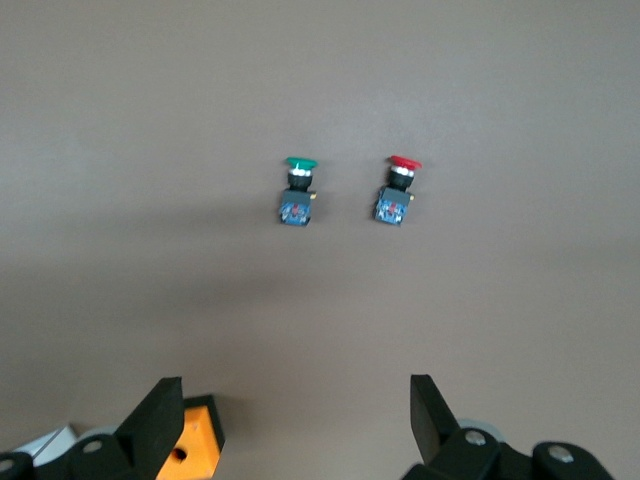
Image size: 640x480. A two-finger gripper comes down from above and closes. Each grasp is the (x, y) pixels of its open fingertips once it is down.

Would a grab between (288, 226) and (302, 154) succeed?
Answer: Yes

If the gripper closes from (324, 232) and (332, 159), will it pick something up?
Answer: No

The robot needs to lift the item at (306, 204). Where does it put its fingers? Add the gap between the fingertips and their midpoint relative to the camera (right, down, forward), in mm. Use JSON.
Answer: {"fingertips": [[277, 187], [323, 195]], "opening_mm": 57, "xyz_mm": [-27, -61, 474]}

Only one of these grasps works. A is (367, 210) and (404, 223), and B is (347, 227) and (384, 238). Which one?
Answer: A

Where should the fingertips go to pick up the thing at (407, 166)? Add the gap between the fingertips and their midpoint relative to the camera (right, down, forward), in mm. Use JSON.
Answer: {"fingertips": [[372, 183], [418, 197]], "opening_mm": 59, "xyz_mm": [90, -62, 473]}

